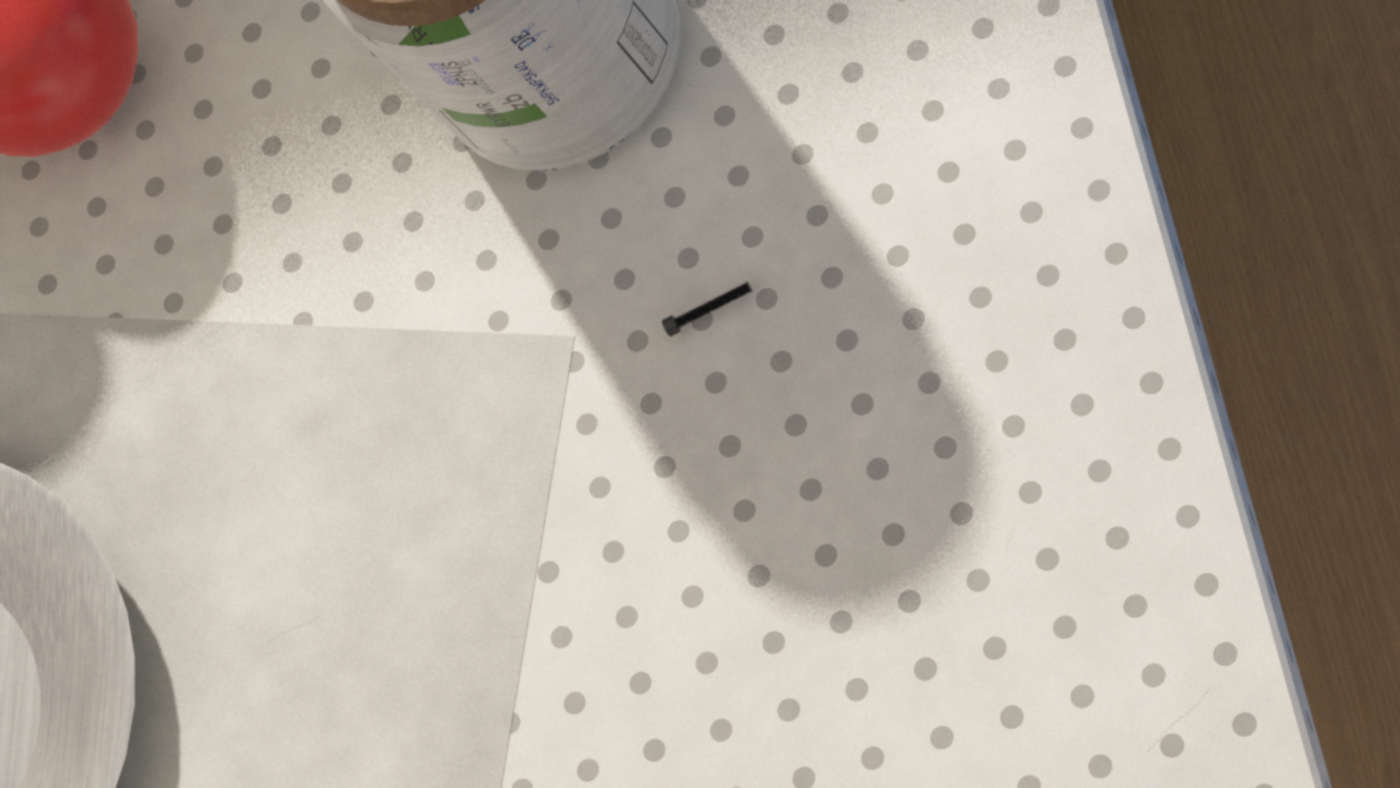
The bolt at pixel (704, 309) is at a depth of 117.7cm.
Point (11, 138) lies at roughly 123.7cm from the camera.
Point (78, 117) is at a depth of 123.8cm.
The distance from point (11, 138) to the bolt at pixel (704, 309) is 24.6cm.
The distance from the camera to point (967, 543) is 112.9cm.
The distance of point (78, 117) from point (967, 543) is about 33.9cm.
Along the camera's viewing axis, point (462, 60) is 112.7cm out.
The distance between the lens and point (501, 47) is 112.5cm.
